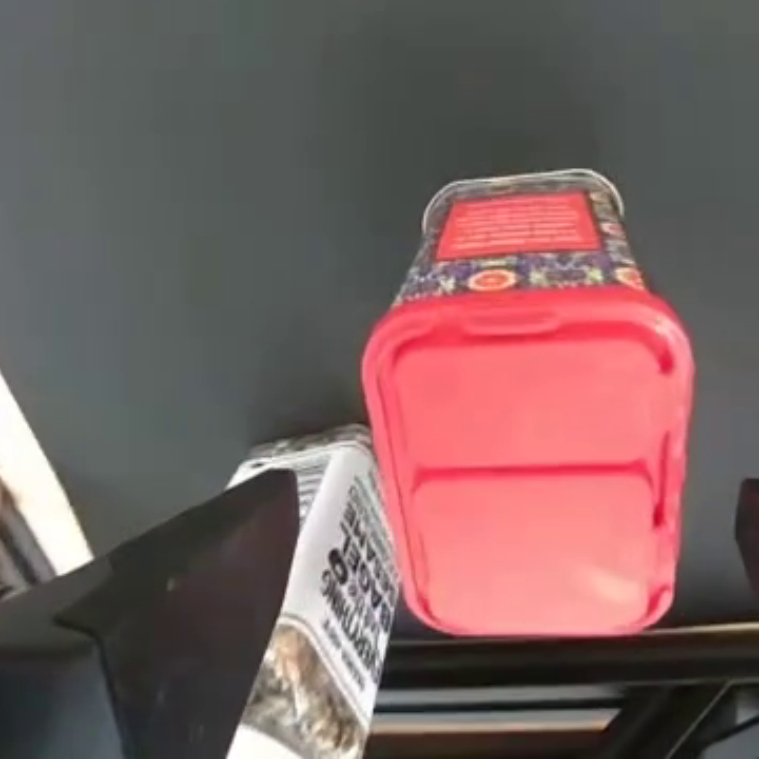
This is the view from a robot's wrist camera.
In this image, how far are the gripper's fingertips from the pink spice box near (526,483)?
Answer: approx 0.6 centimetres
